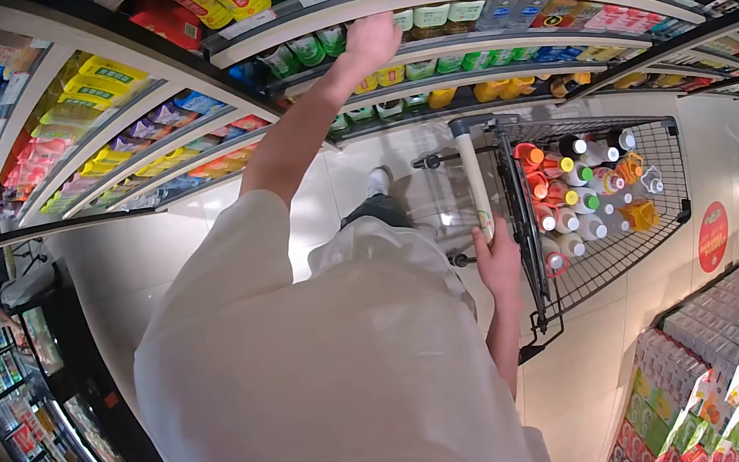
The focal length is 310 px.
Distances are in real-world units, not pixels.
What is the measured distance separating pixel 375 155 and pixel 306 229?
0.514 metres

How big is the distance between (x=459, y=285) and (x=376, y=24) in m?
0.500

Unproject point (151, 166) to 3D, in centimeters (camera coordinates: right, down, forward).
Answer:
(-80.5, -23.1, 90.0)

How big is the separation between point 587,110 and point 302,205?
5.201 ft

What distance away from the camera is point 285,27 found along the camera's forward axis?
40.2cm

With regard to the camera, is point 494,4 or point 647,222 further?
point 647,222

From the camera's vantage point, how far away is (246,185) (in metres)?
0.362

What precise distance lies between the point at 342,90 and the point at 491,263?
36.0cm

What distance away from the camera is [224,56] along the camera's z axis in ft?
1.358

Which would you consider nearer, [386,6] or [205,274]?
[205,274]

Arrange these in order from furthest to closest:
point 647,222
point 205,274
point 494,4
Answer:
point 647,222, point 494,4, point 205,274

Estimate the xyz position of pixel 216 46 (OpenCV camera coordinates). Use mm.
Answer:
(-269, -312, 408)

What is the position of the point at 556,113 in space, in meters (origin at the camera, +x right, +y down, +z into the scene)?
(0.923, -0.592, 1.243)

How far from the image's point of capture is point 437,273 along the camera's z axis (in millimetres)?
523

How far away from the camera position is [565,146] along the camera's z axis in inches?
29.10

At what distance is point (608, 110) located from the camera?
1.204 m

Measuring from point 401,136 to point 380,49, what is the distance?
983mm

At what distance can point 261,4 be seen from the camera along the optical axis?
360 mm

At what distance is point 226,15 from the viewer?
0.372 meters

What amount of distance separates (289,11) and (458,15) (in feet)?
1.126

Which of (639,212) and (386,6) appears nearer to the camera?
(386,6)

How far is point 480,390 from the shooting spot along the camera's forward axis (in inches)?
10.59

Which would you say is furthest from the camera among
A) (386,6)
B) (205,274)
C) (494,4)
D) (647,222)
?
(647,222)
